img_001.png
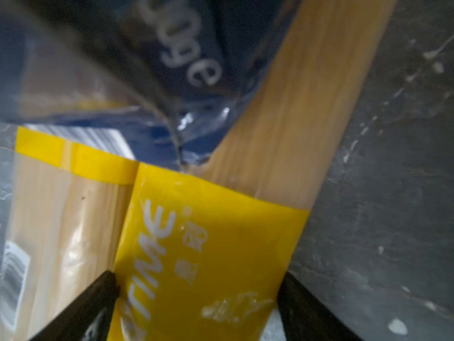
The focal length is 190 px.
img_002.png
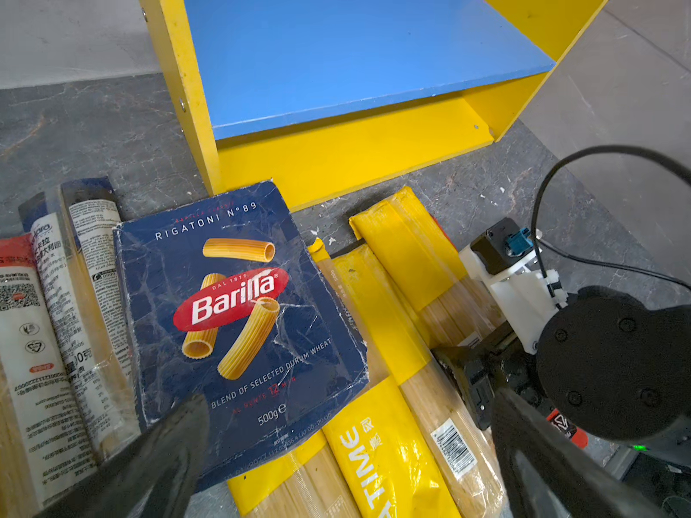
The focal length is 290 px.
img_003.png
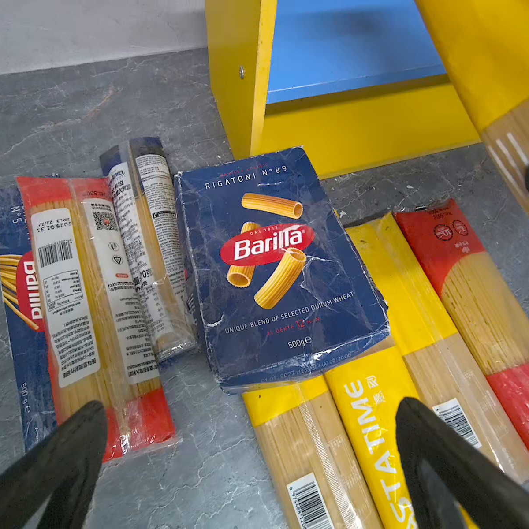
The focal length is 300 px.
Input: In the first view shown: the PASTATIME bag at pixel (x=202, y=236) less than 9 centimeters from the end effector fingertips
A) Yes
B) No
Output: A
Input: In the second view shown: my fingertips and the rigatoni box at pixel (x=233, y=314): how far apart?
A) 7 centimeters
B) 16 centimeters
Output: B
